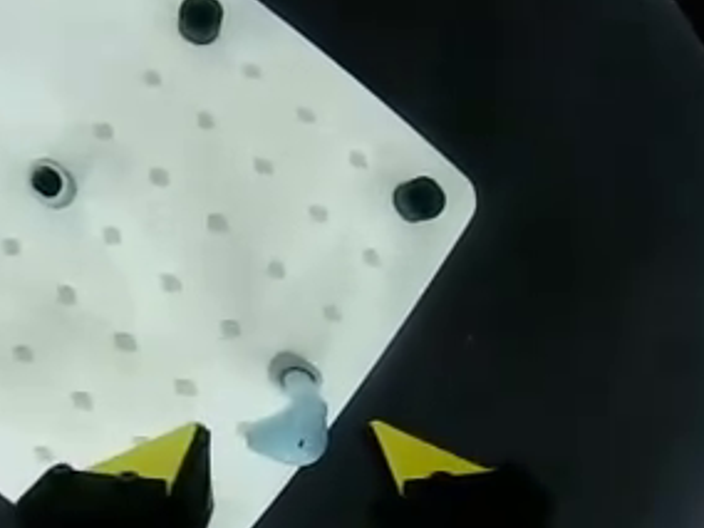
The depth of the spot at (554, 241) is 18.3 cm.
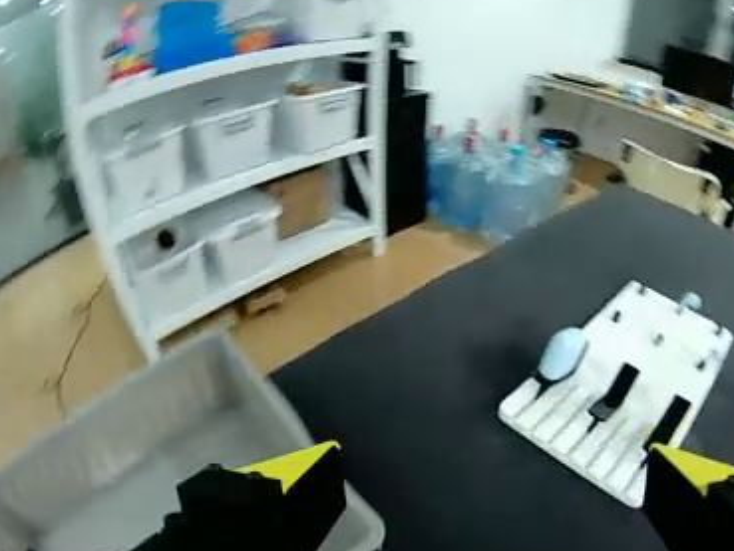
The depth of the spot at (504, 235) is 196.5 cm.
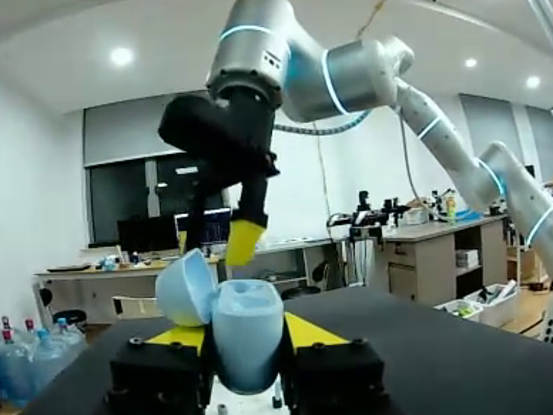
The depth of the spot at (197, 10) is 179.9 cm.
